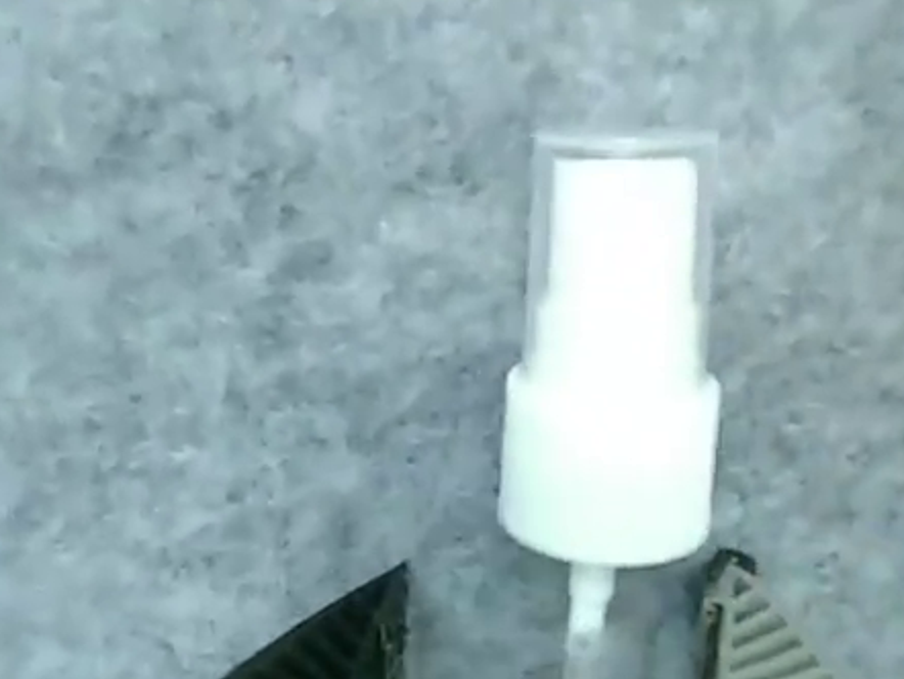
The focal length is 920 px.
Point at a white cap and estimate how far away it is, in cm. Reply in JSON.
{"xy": [610, 422], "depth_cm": 9.1}
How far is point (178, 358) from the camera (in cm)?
10.9
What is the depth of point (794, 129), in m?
0.094
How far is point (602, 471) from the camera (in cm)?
9.2
